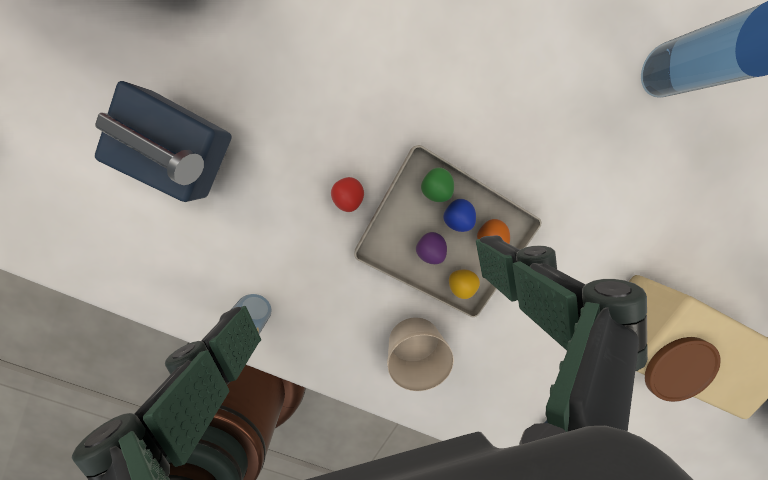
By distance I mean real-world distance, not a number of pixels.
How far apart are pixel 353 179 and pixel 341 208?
0.041 m

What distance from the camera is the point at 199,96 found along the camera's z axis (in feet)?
1.162

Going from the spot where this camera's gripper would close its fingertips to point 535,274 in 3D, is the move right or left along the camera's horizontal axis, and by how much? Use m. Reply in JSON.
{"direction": "right", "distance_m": 0.070}

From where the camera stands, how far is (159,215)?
1.276 feet

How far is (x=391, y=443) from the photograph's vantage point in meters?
1.491

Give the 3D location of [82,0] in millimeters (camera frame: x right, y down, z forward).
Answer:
(-343, -273, 321)

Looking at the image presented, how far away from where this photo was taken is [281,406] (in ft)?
3.555

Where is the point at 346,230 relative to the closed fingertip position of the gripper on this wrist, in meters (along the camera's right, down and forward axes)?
(-0.044, -0.044, 0.246)

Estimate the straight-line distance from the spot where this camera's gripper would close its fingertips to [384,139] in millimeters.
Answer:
273

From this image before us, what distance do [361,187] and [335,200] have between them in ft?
0.127

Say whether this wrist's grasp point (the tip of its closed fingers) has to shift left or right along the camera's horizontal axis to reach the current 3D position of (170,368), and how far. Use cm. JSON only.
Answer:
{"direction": "left", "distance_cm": 8.2}

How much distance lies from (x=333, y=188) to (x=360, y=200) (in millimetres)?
38

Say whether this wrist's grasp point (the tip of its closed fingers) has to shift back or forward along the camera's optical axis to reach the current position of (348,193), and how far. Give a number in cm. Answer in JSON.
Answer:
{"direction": "forward", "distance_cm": 19.0}

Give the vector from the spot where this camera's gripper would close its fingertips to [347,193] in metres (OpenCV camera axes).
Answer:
(-0.036, -0.089, 0.190)

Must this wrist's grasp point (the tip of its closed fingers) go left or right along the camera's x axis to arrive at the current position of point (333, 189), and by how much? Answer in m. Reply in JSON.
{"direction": "left", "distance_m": 0.055}

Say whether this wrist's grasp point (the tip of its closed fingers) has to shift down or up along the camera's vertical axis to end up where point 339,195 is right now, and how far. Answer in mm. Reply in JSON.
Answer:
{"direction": "up", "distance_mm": 86}

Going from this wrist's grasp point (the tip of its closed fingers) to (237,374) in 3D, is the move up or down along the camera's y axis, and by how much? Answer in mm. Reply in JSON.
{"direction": "down", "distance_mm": 37}

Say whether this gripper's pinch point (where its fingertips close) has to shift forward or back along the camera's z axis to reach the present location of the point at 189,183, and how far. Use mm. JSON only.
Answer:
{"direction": "forward", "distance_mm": 131}

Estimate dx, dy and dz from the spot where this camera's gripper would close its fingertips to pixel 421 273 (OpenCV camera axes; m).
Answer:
(0.069, 0.022, 0.270)

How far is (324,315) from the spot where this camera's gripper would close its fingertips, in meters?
0.306
